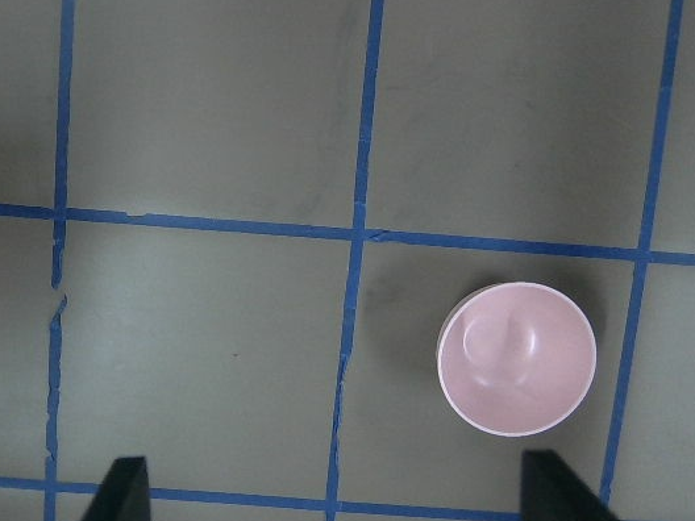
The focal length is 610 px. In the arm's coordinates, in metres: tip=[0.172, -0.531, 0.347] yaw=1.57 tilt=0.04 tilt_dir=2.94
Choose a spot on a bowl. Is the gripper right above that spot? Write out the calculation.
Bowl: pixel (515, 344)
Spot straight below the gripper: (300, 292)
Error right in the image ≈ 0.178 m
Error up in the image ≈ -0.047 m
Image right, in the arm's axes = (cos(yaw), sin(yaw)) = (cos(1.57), sin(1.57)) = (0.001, 1.000)
Image up, in the arm's axes = (-sin(yaw), cos(yaw)) = (-1.000, 0.001)
Move = error right × image right + error up × image up = 0.178 × (0.001, 1.000) + (-0.047) × (-1.000, 0.001) = (0.047, 0.178) m
New position = tip + move = (0.172, -0.531) + (0.047, 0.178) = (0.219, -0.353) m
Distance to move = √(0.047² + 0.178²) = 0.184 m
Lined up (within 0.02 m)? 0.184 ≥ 0.02, so no
